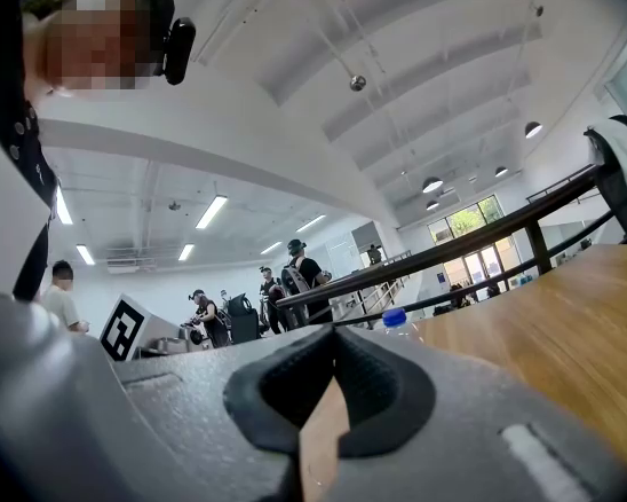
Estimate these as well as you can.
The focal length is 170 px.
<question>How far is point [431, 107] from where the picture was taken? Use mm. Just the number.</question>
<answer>2662</answer>
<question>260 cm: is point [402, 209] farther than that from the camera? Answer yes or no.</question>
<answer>yes</answer>
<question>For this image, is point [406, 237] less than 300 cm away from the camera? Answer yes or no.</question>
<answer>no</answer>
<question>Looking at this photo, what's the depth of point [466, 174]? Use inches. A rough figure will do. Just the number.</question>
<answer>182</answer>
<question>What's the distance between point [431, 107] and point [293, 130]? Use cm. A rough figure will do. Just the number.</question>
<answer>336</answer>
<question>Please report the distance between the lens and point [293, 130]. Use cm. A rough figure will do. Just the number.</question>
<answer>224</answer>
